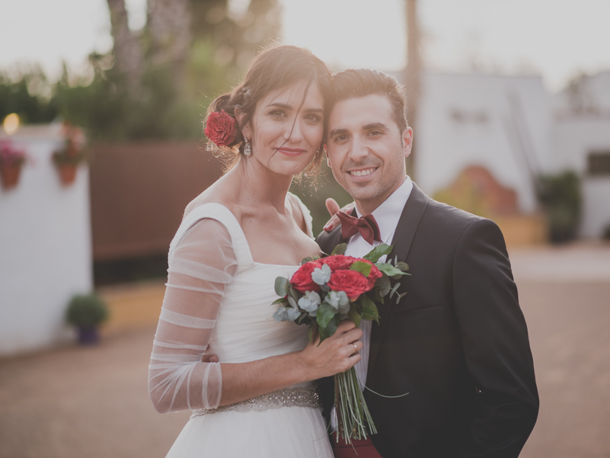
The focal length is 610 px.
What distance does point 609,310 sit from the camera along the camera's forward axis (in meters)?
9.97

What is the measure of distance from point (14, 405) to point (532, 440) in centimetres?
522

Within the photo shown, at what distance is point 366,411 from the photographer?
2.23 m

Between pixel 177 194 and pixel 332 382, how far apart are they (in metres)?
9.34

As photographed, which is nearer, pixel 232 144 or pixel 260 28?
pixel 232 144

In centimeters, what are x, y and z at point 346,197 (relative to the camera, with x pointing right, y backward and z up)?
(103, -1525, 78)

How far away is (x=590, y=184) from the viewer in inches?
964

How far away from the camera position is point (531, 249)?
22.4 metres

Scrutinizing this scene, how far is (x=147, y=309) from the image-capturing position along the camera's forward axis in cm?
1028

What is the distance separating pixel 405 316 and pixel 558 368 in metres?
5.80

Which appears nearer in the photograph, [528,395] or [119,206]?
[528,395]

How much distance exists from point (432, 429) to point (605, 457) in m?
3.46

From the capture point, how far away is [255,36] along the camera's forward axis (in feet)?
89.7

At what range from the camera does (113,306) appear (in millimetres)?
9819

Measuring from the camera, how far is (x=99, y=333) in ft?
30.4

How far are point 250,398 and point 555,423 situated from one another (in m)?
4.20

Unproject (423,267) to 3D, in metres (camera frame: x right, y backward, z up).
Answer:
(0.44, -2.23, -0.14)

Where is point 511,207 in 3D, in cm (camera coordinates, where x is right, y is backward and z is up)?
(792, -2328, 82)

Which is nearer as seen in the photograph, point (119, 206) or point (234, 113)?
point (234, 113)

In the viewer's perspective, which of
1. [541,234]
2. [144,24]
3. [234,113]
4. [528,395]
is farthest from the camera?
[541,234]

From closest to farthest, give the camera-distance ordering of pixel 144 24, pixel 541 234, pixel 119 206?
pixel 119 206, pixel 144 24, pixel 541 234

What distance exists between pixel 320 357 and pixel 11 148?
7115 mm

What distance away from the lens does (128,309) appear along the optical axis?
32.8 ft
